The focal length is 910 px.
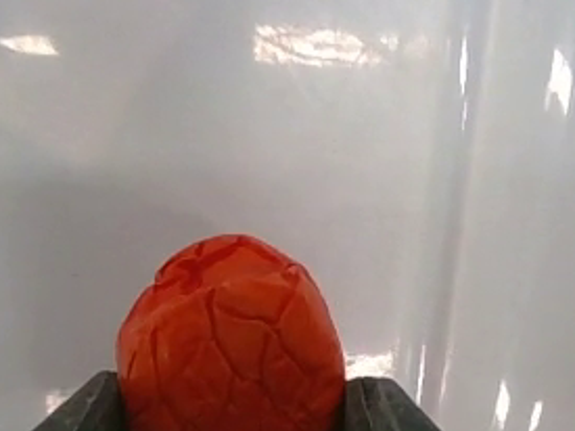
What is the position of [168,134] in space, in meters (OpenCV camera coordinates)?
(-0.023, -0.015, 0.178)

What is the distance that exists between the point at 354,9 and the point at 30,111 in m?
0.065

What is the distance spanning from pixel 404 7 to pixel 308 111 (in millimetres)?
27

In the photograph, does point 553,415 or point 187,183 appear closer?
point 187,183

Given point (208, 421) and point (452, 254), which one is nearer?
point (208, 421)

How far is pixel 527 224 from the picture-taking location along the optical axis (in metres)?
0.192

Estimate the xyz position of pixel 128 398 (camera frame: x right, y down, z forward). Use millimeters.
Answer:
(-23, 27, 130)

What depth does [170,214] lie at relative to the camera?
0.181 meters

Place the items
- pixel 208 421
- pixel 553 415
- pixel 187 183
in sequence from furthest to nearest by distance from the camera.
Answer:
pixel 553 415
pixel 187 183
pixel 208 421

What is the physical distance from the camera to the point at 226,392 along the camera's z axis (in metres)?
0.128

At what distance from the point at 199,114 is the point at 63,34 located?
2.9 centimetres

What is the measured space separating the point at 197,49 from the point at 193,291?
0.203 ft

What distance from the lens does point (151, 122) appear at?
0.177m

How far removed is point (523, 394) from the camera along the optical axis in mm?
199

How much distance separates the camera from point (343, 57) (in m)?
0.180

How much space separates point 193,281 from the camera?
0.434ft

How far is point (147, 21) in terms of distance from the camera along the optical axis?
17.4cm

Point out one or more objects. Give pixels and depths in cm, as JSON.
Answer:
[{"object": "red-orange toy pepper", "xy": [243, 383], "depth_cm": 12.8}]
